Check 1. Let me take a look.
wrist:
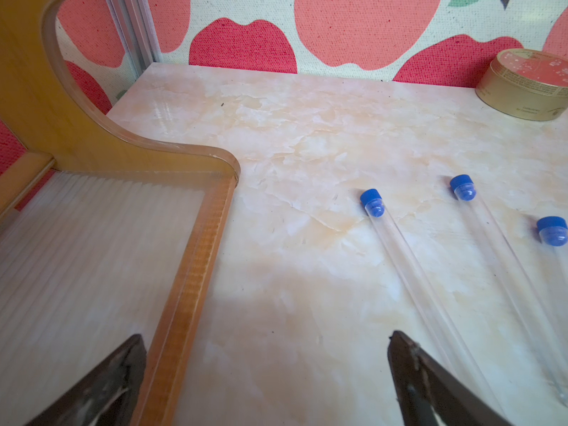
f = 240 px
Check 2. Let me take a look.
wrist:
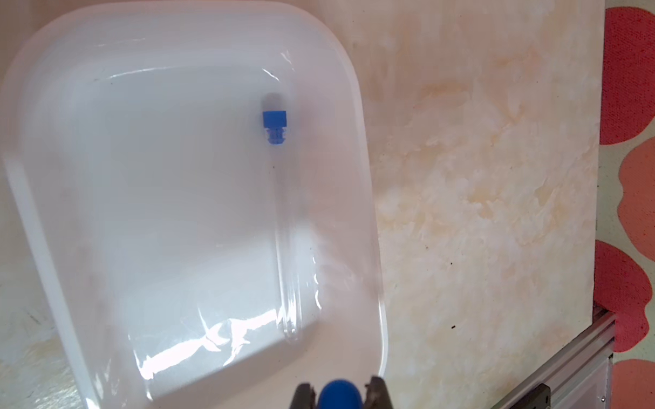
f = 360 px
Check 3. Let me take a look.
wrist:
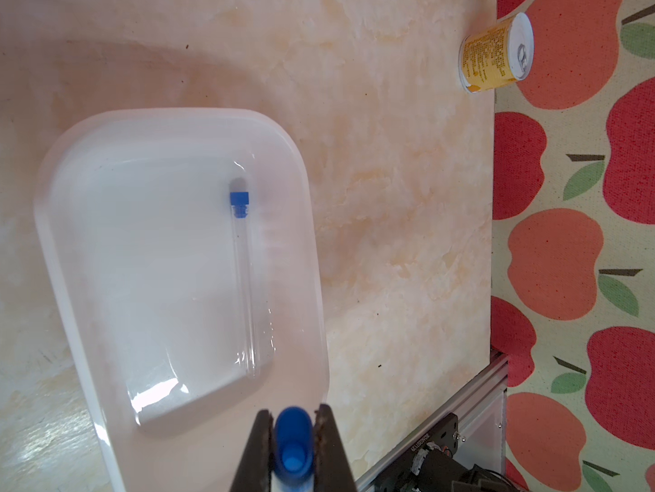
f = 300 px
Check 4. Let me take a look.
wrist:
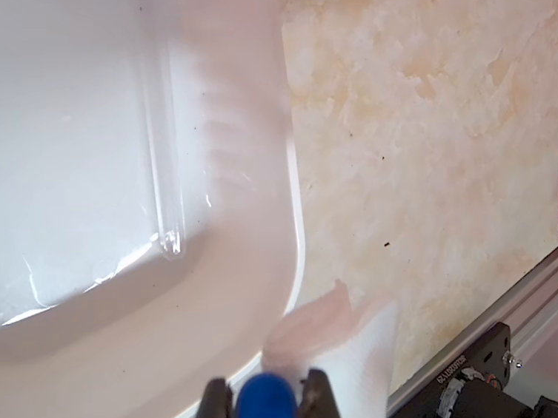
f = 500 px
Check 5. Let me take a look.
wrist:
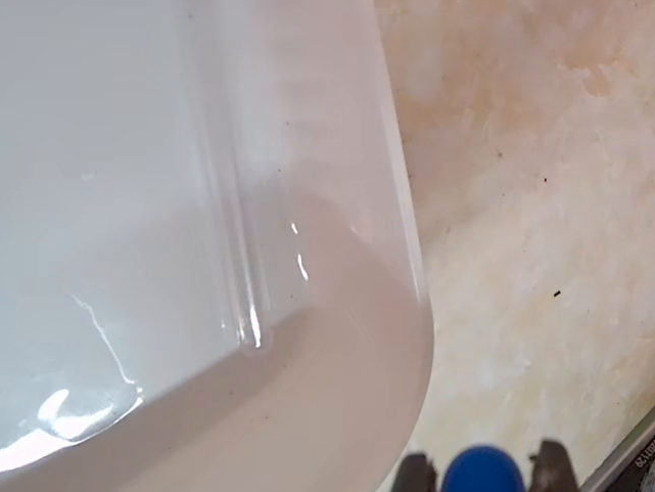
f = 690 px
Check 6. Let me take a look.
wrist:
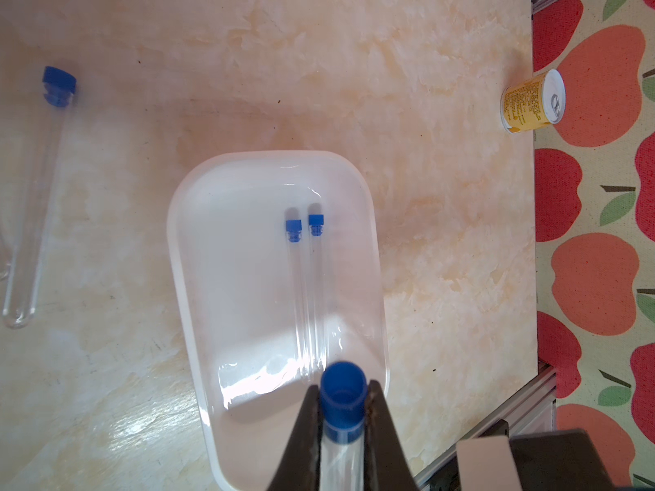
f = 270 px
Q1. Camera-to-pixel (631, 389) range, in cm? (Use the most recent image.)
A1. 50.2 cm

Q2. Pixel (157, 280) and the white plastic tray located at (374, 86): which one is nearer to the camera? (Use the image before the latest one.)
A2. the white plastic tray located at (374, 86)

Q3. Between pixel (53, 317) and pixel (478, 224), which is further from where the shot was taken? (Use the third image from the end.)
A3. pixel (478, 224)

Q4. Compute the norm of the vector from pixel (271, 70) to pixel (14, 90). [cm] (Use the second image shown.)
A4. 13.7 cm

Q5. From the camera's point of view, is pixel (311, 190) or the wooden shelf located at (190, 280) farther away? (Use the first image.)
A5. pixel (311, 190)

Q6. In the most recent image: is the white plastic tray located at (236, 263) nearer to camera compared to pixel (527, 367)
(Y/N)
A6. Y

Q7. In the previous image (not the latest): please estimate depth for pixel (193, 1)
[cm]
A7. 24.8 cm

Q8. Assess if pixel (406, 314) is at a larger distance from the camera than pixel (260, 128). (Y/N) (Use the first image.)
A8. N

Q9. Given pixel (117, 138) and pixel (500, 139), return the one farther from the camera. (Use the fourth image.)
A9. pixel (500, 139)

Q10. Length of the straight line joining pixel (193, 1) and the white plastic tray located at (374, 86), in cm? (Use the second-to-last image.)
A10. 7.6 cm

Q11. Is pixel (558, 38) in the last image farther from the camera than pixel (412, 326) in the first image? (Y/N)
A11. Y

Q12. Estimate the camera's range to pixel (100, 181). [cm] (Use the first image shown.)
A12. 20.6 cm

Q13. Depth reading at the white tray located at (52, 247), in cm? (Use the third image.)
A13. 12.8 cm

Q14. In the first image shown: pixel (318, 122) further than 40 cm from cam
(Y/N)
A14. N

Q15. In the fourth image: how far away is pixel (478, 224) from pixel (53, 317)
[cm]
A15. 39.2 cm

